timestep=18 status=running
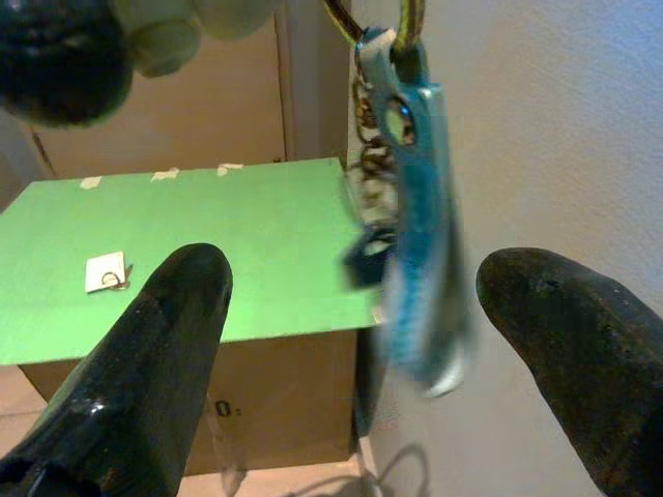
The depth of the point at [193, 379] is 3.0 inches.
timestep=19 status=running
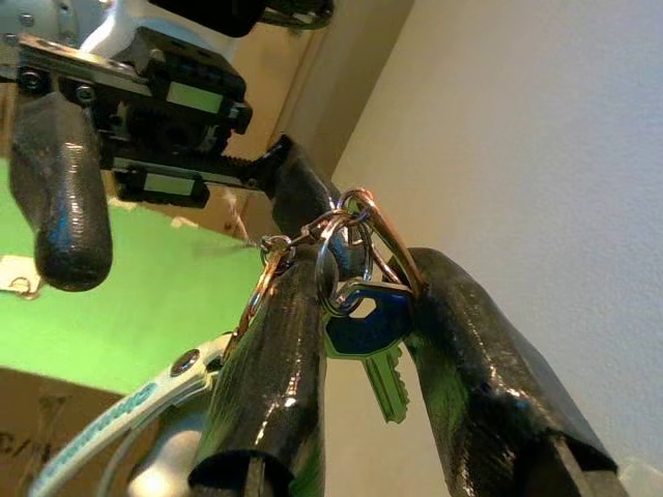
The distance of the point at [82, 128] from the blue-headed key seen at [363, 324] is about 3.5 inches.
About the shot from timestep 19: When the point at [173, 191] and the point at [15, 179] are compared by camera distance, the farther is the point at [173, 191].
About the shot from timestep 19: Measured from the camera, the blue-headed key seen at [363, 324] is 3.6 inches away.
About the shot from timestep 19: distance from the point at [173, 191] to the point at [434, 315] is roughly 4.8 inches
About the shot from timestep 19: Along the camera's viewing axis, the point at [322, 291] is 3.4 inches out.
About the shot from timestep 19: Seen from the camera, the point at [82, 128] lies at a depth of 4.4 inches.
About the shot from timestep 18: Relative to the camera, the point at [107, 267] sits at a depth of 22.9 inches.
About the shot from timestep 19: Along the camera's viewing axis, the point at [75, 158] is 4.0 inches out.
